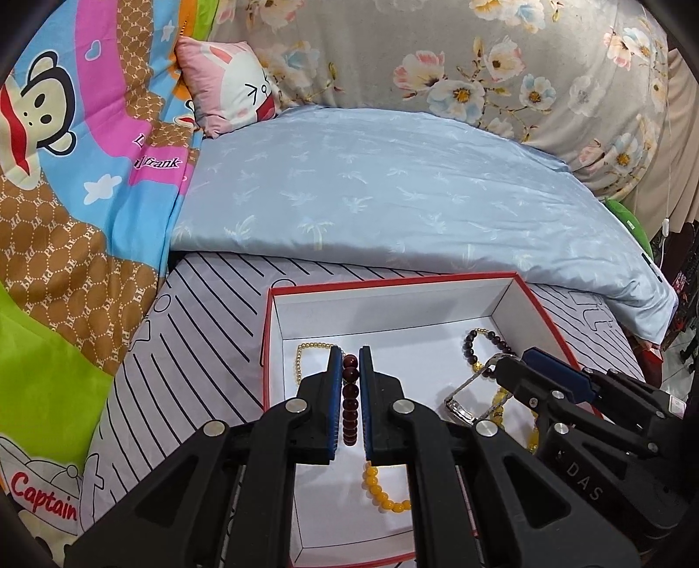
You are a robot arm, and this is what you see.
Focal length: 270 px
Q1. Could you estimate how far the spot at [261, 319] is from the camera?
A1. 24.5 centimetres.

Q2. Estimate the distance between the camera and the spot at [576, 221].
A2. 45.2 centimetres.

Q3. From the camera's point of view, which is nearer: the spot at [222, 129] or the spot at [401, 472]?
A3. The spot at [401, 472].

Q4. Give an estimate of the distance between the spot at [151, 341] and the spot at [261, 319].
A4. 12.0 centimetres.

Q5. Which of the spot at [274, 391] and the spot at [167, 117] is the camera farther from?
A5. The spot at [167, 117].

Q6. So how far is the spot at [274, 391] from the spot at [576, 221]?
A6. 68.7 centimetres.

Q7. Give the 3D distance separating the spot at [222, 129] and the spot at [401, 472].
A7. 80.8 centimetres.

